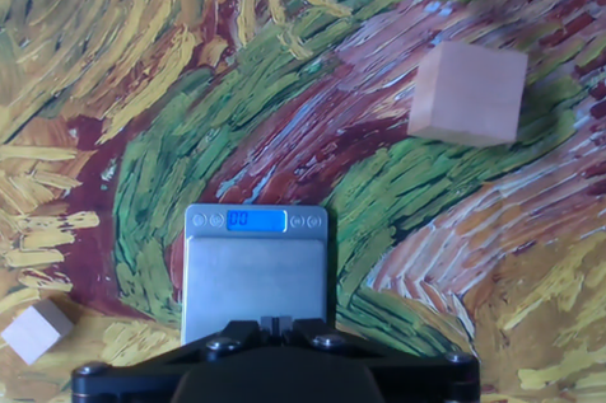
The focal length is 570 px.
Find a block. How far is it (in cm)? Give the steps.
Pixel: (465, 111)
Opposite edges: (460, 142), (475, 46)
Size in pixels = sqrt((475 - 460)^2 + (142 - 46)^2) = 97 px
Actual size: about 6.7 cm
Distance = focal length * actual size / size in pixels = 570 * 6.7 / 97 = 39.4 cm
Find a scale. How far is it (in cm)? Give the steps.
Pixel: (255, 245)
Opposite edges: (184, 273), (327, 276)
Size in pixels = sqrt((327 - 184)^2 + (276 - 273)^2) = 143 px
Actual size: about 10.4 cm
Distance = focal length * actual size / size in pixels = 570 * 10.4 / 143 = 41.5 cm
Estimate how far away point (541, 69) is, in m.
0.441
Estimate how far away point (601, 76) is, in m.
0.444
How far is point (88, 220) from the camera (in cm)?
42.8
